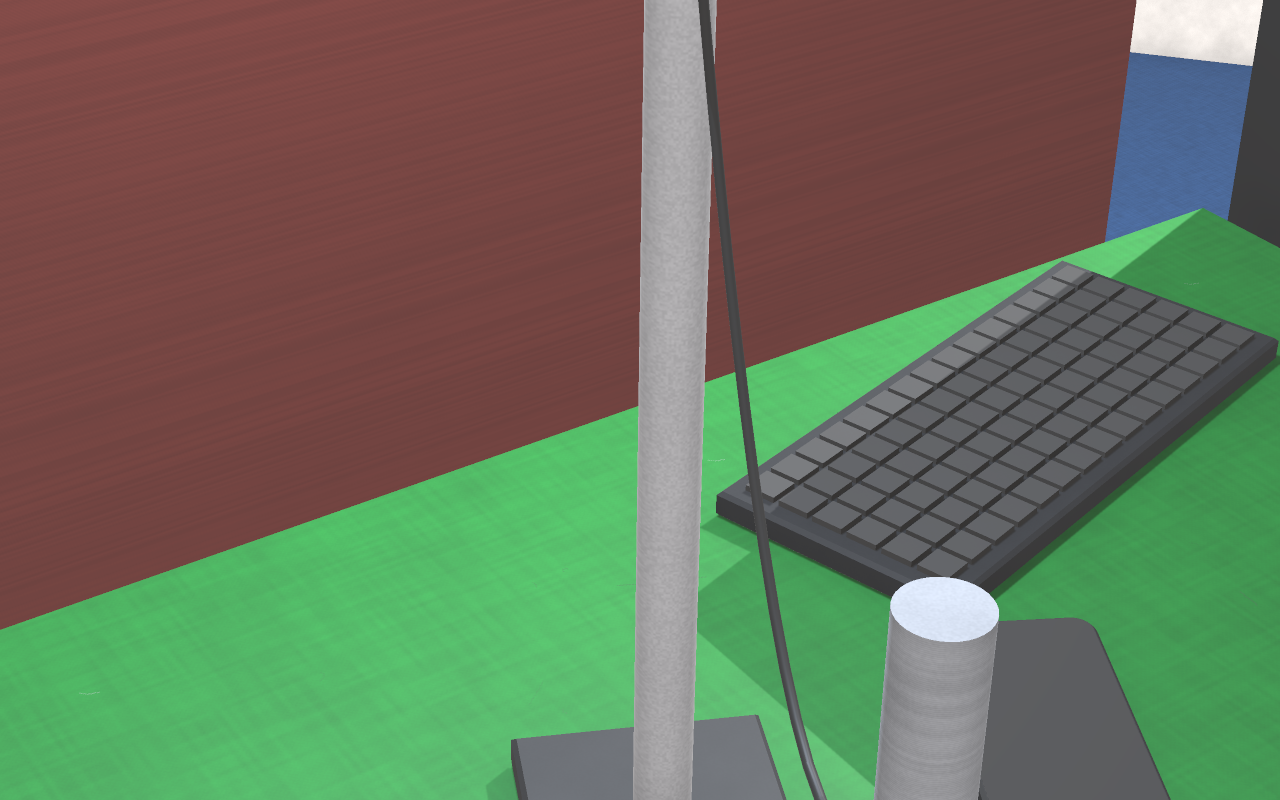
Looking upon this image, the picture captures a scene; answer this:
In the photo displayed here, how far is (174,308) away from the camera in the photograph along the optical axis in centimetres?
108.7

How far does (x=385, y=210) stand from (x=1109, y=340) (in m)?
0.37

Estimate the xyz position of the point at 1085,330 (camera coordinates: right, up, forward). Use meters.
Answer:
(0.229, 0.036, 1.207)

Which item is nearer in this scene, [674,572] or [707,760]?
[674,572]

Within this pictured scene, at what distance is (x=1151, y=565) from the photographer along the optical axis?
1.06m

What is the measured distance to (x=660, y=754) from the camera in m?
0.86

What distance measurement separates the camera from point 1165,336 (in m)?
1.20

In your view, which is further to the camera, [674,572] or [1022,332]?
[1022,332]

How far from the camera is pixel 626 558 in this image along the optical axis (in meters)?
1.06

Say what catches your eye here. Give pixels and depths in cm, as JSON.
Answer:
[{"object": "keyboard", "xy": [1000, 433], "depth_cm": 112.1}]

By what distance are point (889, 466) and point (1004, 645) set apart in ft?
0.43

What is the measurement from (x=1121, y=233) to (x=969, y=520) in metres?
2.12

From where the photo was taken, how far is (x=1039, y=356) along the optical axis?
118.4 cm

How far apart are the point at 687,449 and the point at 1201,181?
258.6 centimetres

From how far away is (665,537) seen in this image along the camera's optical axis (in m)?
0.81

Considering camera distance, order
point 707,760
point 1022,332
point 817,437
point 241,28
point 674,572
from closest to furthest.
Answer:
point 674,572 < point 707,760 < point 241,28 < point 817,437 < point 1022,332

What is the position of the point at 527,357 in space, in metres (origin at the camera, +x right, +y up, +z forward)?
(-0.059, 0.022, 1.227)

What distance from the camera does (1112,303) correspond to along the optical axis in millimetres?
1230
